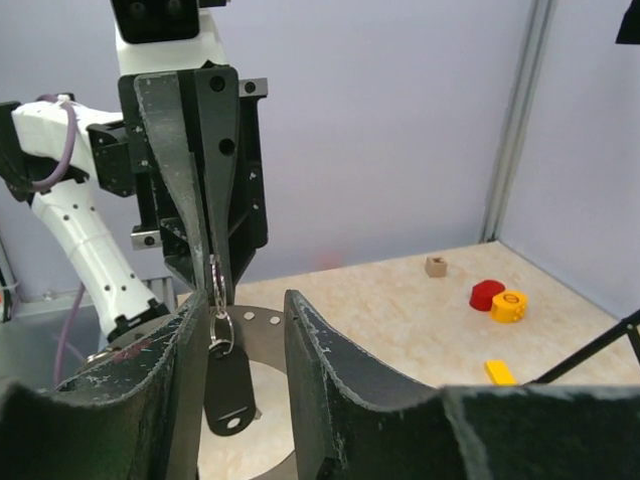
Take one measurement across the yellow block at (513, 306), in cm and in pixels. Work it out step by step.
Physical size ≈ 5.1 cm
Edge pixels: (492, 306), (525, 306)
Size in pixels = 525 − 492 = 33 px
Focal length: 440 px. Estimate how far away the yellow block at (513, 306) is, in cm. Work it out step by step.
Depth = focal length × physical size / size in pixels = 440 × 5.1 / 33 = 68.0 cm
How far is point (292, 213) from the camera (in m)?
0.871
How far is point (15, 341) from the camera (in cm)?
72.1
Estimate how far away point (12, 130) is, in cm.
48.0
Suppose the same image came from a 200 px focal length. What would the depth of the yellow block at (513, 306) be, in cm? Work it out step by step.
Depth = focal length × physical size / size in pixels = 200 × 5.1 / 33 = 30.9 cm
